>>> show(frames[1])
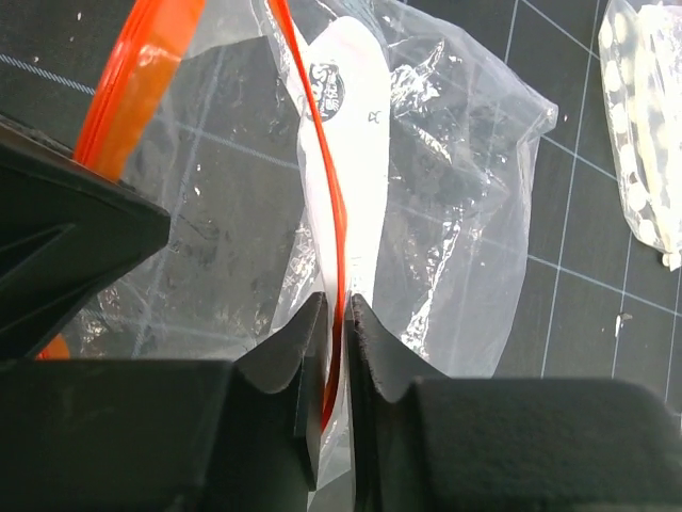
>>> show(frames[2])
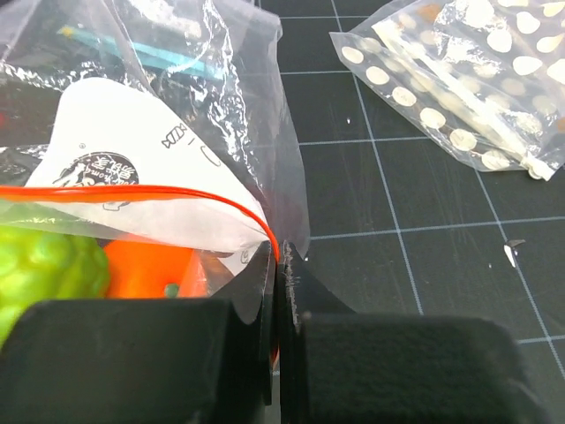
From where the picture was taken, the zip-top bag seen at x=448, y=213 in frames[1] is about 31cm away.
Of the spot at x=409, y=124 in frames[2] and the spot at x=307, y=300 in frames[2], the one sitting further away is the spot at x=409, y=124 in frames[2].
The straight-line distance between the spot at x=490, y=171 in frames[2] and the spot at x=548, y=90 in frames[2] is 11cm.
